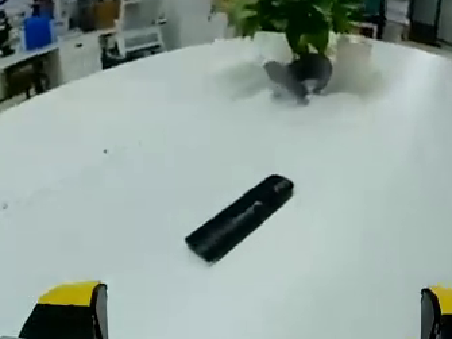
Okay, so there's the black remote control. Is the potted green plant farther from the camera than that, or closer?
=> farther
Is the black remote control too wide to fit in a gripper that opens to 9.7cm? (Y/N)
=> N
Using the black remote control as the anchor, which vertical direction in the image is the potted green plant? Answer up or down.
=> up
